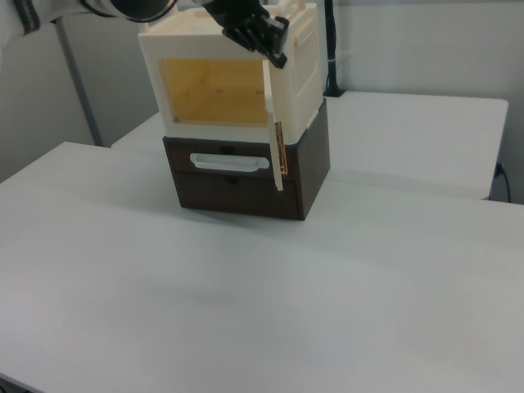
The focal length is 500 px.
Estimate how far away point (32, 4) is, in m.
0.60
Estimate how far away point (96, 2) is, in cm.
59.2
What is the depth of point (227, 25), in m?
0.71
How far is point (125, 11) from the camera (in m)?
0.58
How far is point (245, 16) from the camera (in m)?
0.69
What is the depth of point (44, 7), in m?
0.61
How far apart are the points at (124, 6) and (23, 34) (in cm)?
14.0
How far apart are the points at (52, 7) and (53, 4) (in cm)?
0.4
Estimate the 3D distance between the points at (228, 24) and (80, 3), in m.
0.20
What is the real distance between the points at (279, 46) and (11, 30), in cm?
35.9
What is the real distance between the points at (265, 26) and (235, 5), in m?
0.06
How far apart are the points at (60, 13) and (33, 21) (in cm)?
4.1
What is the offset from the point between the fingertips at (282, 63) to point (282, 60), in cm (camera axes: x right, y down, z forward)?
-0.1, 0.1, -2.2
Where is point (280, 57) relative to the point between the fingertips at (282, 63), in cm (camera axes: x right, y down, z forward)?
-0.4, -0.2, -2.6
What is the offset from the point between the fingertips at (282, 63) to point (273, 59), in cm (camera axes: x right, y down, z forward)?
-1.5, -0.1, -2.2
